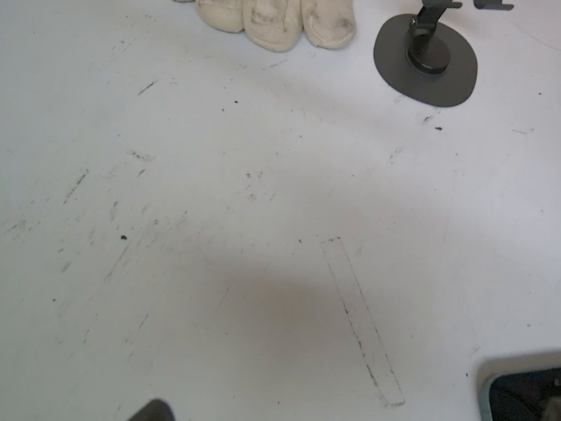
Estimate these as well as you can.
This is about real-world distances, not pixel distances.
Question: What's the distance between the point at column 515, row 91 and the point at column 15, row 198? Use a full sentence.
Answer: Between the point at column 515, row 91 and the point at column 15, row 198, the distance is 0.326m.

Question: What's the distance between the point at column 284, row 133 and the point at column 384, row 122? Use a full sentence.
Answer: Between the point at column 284, row 133 and the point at column 384, row 122, the distance is 0.069m.

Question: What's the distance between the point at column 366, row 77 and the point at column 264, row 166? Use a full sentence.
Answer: Between the point at column 366, row 77 and the point at column 264, row 166, the distance is 0.099m.

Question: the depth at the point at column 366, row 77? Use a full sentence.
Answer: From where the picture was taken, the point at column 366, row 77 is about 0.259m away.

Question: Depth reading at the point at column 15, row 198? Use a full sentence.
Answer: The estimated depth of the point at column 15, row 198 from the camera is 0.222m.

